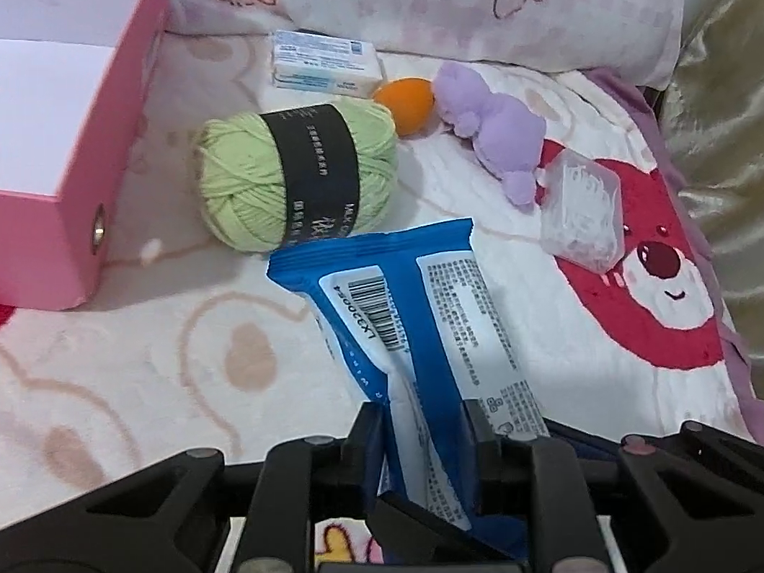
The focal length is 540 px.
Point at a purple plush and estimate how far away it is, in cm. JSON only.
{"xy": [499, 134], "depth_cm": 37.4}
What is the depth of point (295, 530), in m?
0.069
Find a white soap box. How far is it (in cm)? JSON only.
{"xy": [326, 63], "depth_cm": 35.2}
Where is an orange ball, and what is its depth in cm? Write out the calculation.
Pixel: (405, 101)
Opposite edges: (399, 78), (412, 135)
Size in the image = sqrt((412 - 399)^2 + (135 - 78)^2) = 58 px
Real size: about 4.2 cm
Depth = focal length * real size / size in the image = 540 * 4.2 / 58 = 39.1 cm
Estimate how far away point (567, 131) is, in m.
0.459
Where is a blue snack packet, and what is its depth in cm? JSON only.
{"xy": [414, 336], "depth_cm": 16.4}
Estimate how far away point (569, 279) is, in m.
0.380
